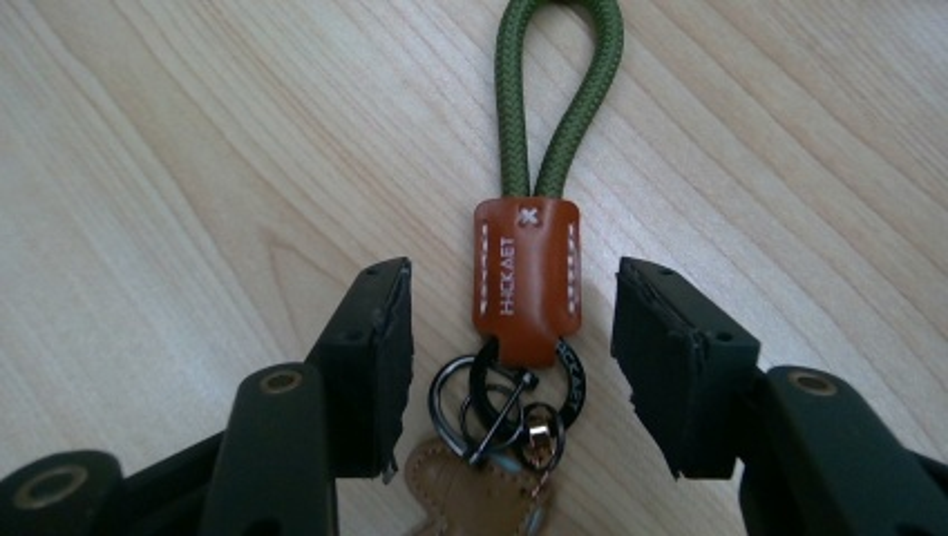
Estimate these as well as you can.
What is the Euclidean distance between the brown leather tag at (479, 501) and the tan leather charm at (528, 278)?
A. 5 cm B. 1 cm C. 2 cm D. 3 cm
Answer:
A
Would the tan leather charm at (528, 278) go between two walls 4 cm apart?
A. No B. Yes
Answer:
B
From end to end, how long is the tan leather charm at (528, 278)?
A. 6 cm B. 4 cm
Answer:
B
